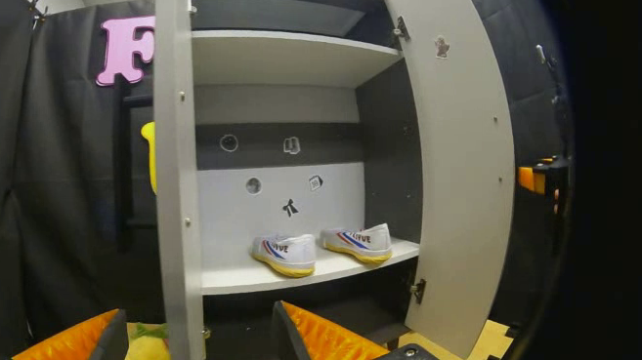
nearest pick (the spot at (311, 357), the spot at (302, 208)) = The spot at (311, 357)
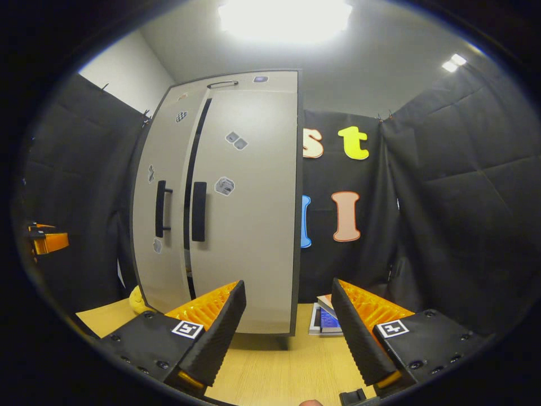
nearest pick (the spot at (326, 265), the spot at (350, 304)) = The spot at (350, 304)
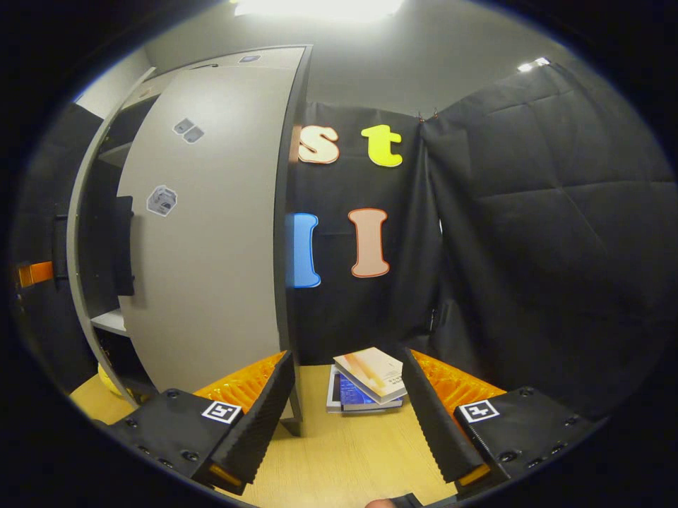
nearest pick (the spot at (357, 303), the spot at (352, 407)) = The spot at (352, 407)
